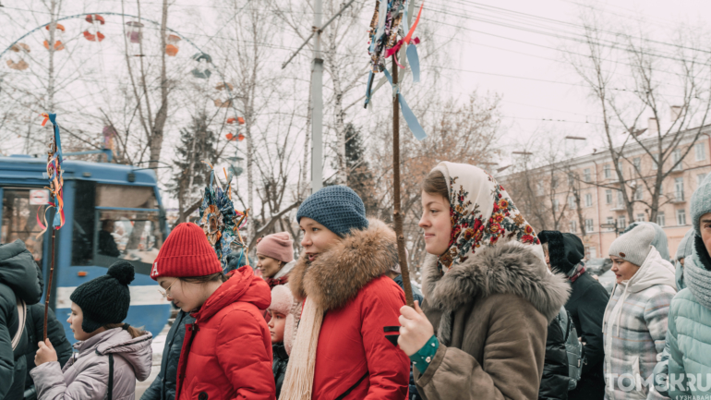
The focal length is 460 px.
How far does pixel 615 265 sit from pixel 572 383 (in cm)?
128

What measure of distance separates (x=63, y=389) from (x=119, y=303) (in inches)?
19.4

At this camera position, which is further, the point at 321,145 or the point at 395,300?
the point at 321,145

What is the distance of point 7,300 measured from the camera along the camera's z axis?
2.43 metres

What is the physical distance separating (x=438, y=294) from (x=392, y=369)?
15.8 inches

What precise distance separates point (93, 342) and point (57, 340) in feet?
3.25

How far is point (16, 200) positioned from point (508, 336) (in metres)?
7.66

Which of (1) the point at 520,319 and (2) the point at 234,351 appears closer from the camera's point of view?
(1) the point at 520,319

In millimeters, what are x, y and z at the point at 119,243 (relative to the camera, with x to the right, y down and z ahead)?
(-3793, 698, 7363)

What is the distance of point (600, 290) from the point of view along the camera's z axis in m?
3.47

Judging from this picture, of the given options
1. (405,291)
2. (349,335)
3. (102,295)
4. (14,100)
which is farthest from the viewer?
(14,100)

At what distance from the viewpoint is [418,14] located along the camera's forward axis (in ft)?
3.76

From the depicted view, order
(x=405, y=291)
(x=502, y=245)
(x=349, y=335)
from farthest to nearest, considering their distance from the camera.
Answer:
(x=349, y=335), (x=502, y=245), (x=405, y=291)

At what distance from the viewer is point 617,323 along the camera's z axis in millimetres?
2988

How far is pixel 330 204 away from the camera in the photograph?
7.55 ft

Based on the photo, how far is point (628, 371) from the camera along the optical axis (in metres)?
2.85

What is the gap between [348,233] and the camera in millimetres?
2270

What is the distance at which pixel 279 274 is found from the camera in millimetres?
4051

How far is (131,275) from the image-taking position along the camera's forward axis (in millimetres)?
2773

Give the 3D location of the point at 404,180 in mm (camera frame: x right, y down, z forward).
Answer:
(1545, -607, 14328)

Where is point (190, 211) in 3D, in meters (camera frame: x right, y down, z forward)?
(-4.45, 0.30, 12.37)

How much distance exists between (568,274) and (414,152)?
11956 mm

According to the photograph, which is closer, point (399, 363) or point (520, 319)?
point (520, 319)
